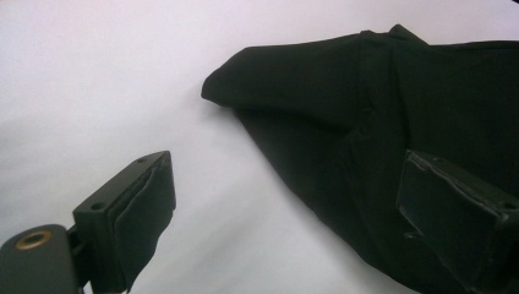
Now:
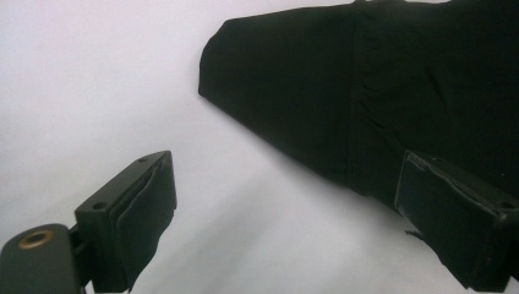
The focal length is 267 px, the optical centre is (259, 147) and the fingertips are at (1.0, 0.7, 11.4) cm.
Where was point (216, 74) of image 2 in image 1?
[223, 90]
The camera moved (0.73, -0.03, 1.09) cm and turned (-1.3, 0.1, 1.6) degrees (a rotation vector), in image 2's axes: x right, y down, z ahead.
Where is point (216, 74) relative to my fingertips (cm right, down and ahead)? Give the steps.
Same point in image 1: (223, 90)
Lens distortion: small, but the parallax is too slight for a reliable depth
Depth: about 19.3 cm
Right of the camera = (x - centre x) * depth / focal length = (216 - 259) * 19.3 / 267 = -3.1 cm
Down from the camera = (y - centre y) * depth / focal length = (74 - 147) * 19.3 / 267 = -5.3 cm
Offset = (right, down, depth) - fingertips = (-3.1, -5.3, 19.3) - (1.0, 0.7, 11.4) = (-4.1, -6.0, 7.9) cm
Would the fingertips close on that exact spot? no
